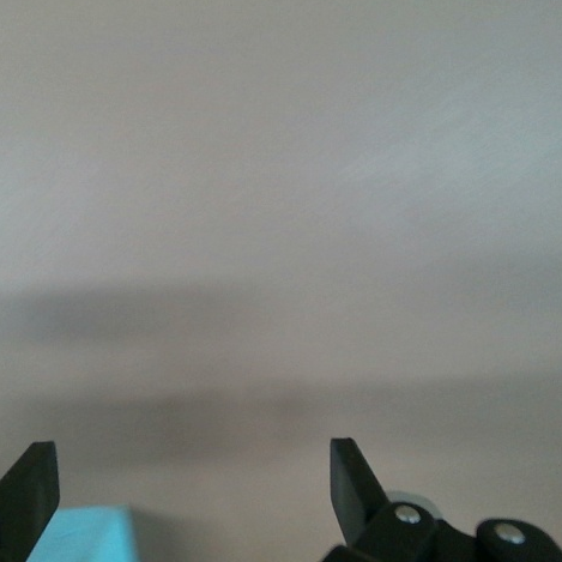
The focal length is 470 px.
To aim the arm at the light blue block, jog it 0.07 meters to the left and 0.09 meters down.
The gripper's remaining advance to be level with the light blue block is 0.08 meters.
